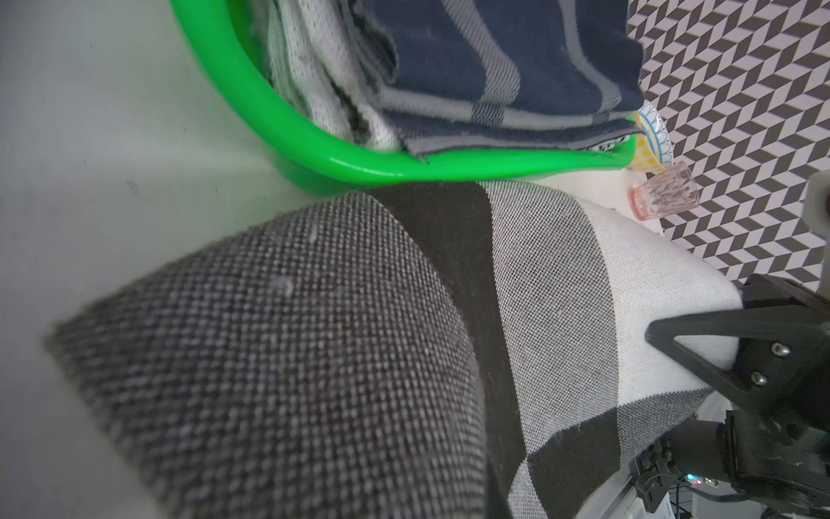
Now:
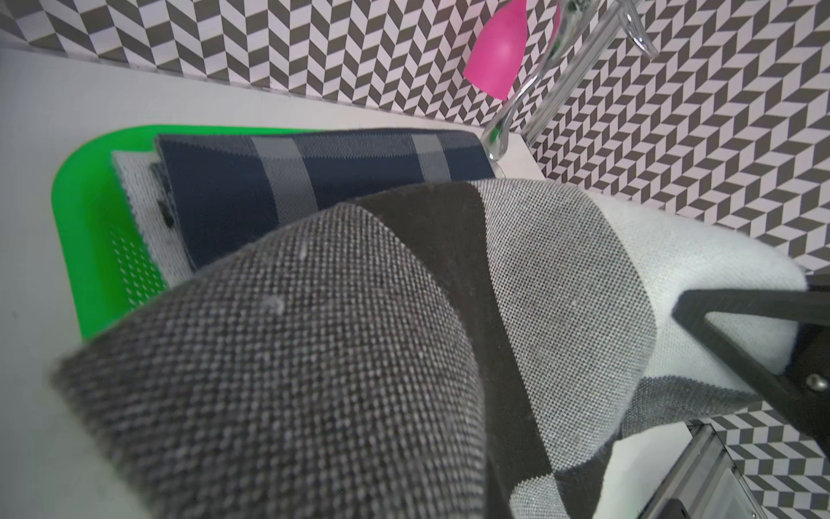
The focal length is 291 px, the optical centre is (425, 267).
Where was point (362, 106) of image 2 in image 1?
out of view
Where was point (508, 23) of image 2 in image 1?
out of view
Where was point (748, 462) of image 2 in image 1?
hidden
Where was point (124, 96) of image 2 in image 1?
out of view
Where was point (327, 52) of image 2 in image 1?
out of view
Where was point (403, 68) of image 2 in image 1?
out of view
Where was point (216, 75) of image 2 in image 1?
out of view
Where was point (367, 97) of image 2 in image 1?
out of view
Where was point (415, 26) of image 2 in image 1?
out of view
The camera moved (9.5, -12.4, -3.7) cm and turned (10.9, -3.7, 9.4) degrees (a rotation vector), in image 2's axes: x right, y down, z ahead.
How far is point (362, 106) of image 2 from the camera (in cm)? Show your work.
In image 1: out of view, so can't triangulate
Depth by eye ≈ 55.5 cm
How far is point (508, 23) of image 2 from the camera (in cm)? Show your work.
In image 1: out of view, so can't triangulate
Depth by eye ≈ 44.4 cm
